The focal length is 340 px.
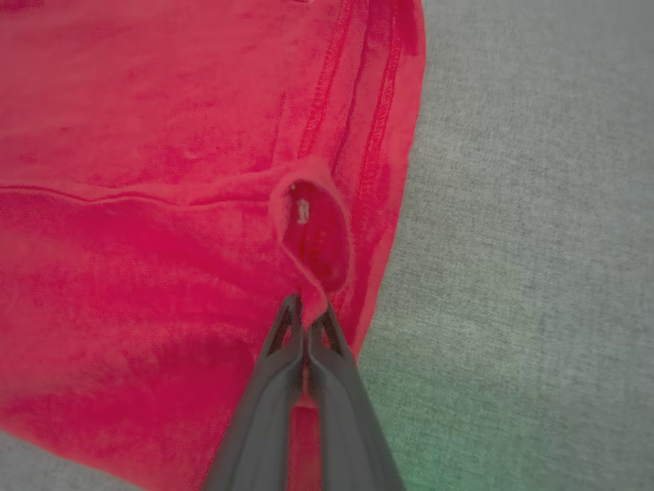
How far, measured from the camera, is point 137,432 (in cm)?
9.8

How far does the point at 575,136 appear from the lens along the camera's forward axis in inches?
5.68

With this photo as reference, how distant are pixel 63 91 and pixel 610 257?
0.757 ft

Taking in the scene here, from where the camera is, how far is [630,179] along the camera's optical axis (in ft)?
0.454

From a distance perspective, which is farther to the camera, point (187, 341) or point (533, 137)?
point (533, 137)

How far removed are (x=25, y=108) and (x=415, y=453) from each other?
8.03 inches

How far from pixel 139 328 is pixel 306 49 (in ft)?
0.432

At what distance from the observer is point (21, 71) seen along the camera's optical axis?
0.142 m

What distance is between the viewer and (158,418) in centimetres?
9.9

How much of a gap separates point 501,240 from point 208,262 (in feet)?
0.341

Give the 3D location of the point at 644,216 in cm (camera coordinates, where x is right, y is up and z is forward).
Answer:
(12.0, 1.1, 13.3)

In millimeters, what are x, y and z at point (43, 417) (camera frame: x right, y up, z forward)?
(-90, -55, 98)

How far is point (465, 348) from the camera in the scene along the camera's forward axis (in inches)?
4.49

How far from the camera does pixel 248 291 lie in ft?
0.355

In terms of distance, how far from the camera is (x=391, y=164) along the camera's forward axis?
13.1 cm

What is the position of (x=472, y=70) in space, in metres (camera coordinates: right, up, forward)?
(0.065, 0.079, 0.155)

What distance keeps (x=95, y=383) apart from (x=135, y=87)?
0.119 m

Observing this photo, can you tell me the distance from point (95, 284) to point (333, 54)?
0.131 metres

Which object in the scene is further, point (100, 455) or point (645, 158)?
point (645, 158)

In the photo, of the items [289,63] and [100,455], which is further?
[289,63]

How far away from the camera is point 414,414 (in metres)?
0.108
